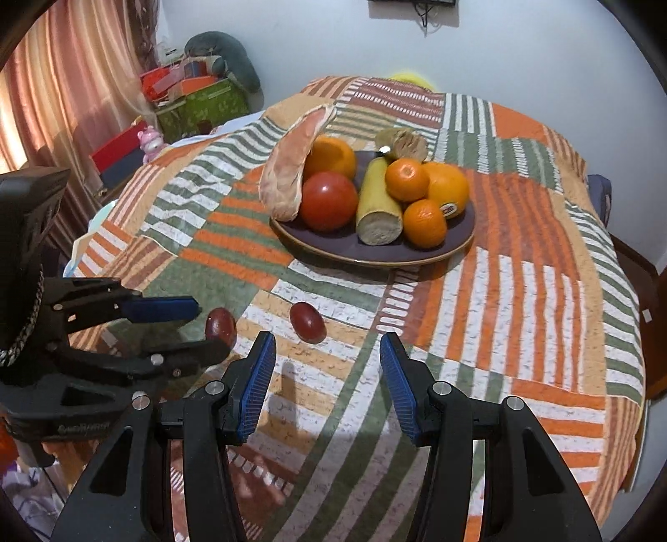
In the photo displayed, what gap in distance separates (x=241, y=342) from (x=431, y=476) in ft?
0.470

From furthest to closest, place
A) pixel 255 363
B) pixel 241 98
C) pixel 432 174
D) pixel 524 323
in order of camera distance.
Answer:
pixel 241 98
pixel 432 174
pixel 524 323
pixel 255 363

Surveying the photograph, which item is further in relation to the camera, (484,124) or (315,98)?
(315,98)

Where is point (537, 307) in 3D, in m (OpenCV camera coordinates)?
(0.170, 0.025, 0.154)

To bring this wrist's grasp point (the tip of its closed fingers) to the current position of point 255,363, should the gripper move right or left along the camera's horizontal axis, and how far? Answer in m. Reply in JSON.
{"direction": "left", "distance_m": 0.028}

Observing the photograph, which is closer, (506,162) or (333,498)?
(333,498)

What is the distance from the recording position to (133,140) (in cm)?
68.5

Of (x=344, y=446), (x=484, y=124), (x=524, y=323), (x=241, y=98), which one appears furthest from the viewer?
(x=241, y=98)

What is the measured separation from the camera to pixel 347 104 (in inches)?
15.88

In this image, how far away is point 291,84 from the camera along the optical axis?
117.1cm

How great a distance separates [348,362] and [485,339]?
0.324ft

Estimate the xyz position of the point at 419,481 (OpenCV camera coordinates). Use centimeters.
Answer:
(5.2, 11.3, 10.2)

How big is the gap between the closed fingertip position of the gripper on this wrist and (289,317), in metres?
0.051

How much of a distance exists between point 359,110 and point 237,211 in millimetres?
317

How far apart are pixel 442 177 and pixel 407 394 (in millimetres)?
173

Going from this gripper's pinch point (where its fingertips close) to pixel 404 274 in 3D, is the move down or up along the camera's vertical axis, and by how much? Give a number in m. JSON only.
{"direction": "up", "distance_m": 0.038}

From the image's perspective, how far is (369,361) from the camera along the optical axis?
0.490 feet

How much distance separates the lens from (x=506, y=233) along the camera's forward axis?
200 mm

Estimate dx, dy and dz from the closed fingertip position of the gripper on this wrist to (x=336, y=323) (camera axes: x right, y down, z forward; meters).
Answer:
(0.006, -0.005, 0.038)

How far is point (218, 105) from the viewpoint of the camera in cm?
114.9

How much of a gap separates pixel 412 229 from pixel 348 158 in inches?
3.62

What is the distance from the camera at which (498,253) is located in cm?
19.0

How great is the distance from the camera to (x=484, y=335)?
154 mm

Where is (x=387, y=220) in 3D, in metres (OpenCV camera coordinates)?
(0.044, -0.040, 0.180)

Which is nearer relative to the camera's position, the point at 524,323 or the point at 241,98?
the point at 524,323

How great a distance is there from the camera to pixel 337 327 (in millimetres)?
165

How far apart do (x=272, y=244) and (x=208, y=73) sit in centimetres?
154.7
